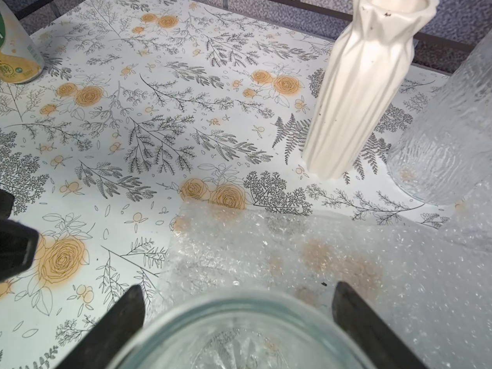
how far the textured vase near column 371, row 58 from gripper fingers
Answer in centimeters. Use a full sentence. The distance from the fingertips to the textured vase near column 371, row 58 is 17.6 centimeters.
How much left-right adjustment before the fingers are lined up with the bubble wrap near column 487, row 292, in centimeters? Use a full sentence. The side-to-side move that centers the gripper on the bubble wrap near column 487, row 292 is 22.8 centimeters to the right.
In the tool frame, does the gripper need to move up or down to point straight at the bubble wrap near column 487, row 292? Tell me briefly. Move down.
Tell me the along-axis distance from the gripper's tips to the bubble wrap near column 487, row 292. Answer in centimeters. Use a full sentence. The forward offset of the bubble wrap near column 487, row 292 from the gripper's fingertips along the gripper's pointing direction is 9.8 centimeters.
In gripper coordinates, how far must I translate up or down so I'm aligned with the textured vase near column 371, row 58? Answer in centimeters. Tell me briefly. It's 5.8 centimeters up in the gripper's frame.
